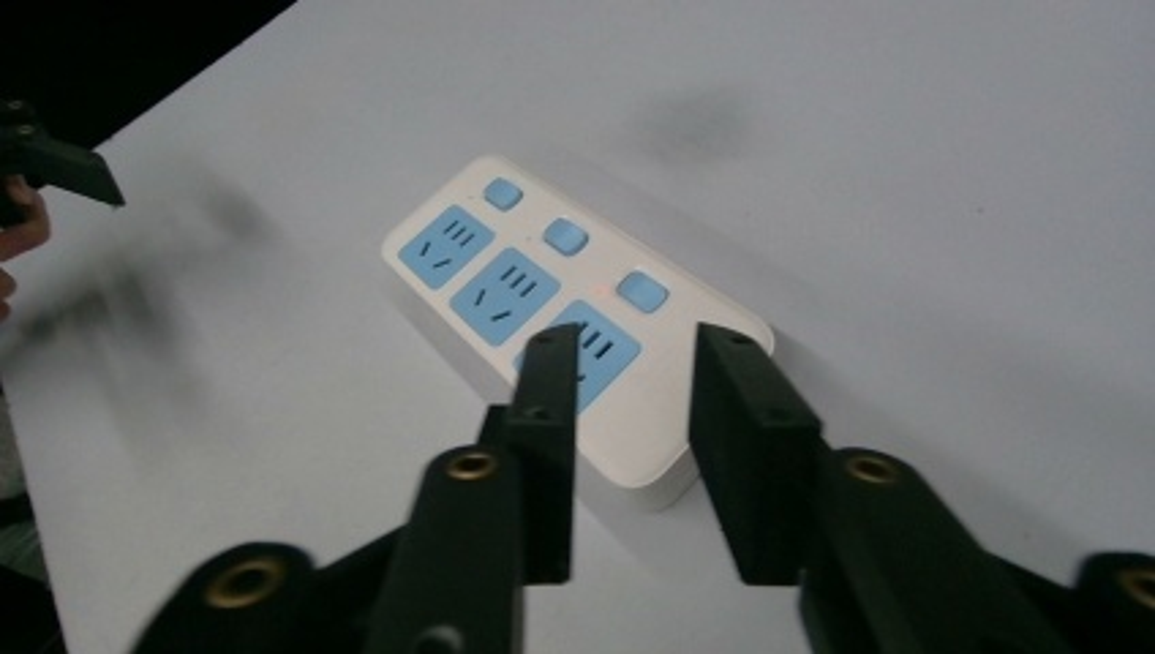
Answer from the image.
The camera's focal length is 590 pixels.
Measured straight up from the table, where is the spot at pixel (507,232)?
2.9cm
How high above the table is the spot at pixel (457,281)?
2.9cm
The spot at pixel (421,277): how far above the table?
3.0cm
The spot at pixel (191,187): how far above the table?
0.0cm
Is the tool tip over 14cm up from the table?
no
